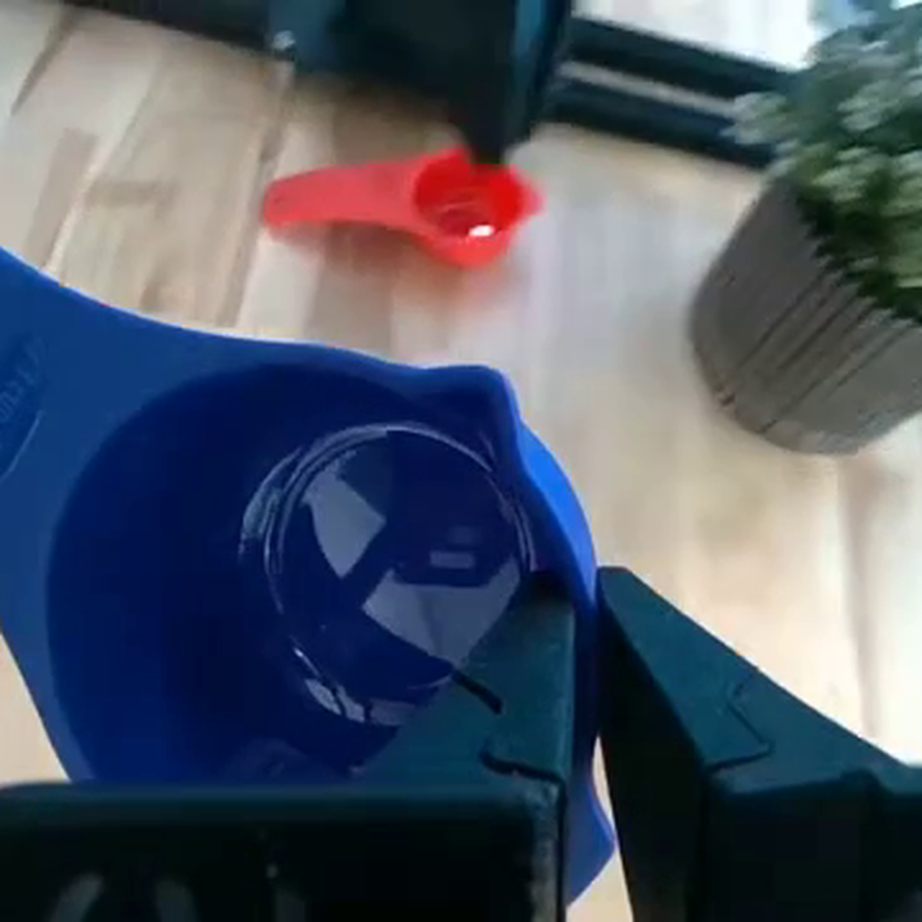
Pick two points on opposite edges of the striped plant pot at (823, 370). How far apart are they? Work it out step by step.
Actual size ≈ 11.8 cm
Edge pixels: (712, 269), (921, 408)
Size in pixels = √((921 - 712)² + (408 - 269)²) = 251 px
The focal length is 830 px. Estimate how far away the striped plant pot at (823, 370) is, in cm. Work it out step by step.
Depth = focal length × actual size / size in pixels = 830 × 11.8 / 251 = 39.0 cm
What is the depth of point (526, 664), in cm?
7.7
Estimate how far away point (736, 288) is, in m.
0.392
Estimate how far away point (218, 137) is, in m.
0.435
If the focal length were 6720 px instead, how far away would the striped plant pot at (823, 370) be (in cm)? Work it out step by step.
Depth = focal length × actual size / size in pixels = 6720 × 11.8 / 251 = 315.9 cm
